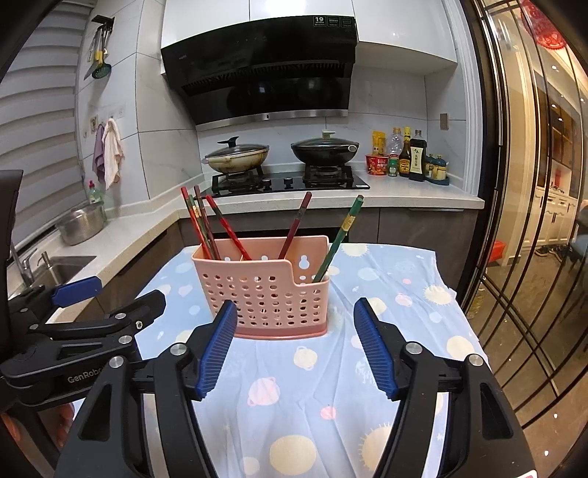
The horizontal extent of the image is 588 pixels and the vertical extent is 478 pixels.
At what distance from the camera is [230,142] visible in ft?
3.149

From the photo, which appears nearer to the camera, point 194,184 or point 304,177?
point 304,177

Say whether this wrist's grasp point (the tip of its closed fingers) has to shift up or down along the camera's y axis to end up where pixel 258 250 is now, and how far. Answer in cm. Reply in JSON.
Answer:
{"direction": "up", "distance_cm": 3.2}

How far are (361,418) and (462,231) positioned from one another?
96.6 cm

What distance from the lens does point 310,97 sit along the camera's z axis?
1028mm

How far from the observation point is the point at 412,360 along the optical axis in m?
0.066

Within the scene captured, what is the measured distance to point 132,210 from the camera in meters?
0.837

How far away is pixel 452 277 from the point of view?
962 mm

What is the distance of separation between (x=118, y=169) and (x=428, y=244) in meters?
1.407

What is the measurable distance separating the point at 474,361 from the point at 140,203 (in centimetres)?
109.6

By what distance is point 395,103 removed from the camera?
3.571 feet

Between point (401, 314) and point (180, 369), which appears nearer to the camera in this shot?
point (180, 369)

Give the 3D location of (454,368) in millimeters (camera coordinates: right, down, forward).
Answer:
(61, 47, 63)

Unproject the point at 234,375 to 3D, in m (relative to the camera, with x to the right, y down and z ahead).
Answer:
(-0.087, 0.182, 0.278)

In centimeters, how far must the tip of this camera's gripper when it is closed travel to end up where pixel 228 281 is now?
18.7

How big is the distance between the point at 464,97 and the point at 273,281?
3.901ft

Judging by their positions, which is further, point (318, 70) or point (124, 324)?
point (318, 70)

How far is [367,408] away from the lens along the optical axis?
8.75 inches

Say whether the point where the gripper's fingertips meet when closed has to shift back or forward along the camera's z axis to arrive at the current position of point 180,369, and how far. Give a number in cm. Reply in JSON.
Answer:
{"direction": "back", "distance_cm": 6.3}

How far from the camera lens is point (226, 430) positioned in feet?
0.665

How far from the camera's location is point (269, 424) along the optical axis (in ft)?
0.698

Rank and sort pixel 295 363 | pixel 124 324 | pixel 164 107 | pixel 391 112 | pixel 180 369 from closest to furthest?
pixel 180 369, pixel 124 324, pixel 295 363, pixel 164 107, pixel 391 112

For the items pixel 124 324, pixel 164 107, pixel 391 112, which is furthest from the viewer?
pixel 391 112

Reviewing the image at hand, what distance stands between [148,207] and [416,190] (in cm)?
115.8

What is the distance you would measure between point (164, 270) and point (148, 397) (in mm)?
367

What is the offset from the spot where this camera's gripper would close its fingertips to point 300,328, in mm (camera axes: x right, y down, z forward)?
(6, 88, 207)

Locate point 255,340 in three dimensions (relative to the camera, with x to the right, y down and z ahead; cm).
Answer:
(-6.4, 14.9, 34.0)
